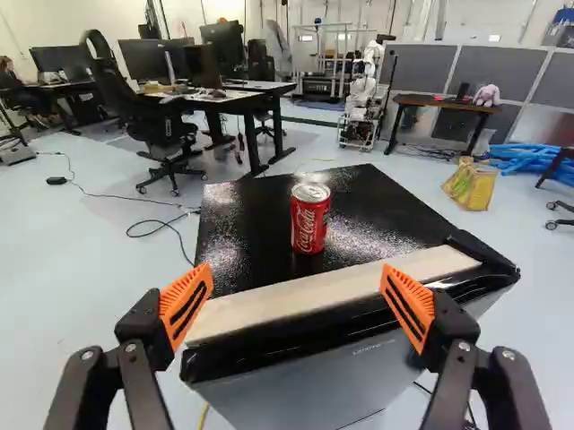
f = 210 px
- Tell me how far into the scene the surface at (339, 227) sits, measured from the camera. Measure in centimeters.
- Around 40.8 cm.
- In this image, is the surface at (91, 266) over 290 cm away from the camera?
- No.
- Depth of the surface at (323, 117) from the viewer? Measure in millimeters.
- Around 3975 mm.
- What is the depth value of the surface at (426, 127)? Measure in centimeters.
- Around 298.6 cm.
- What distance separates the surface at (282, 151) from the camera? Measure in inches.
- Around 109.1 in.
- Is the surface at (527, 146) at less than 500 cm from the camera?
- Yes.
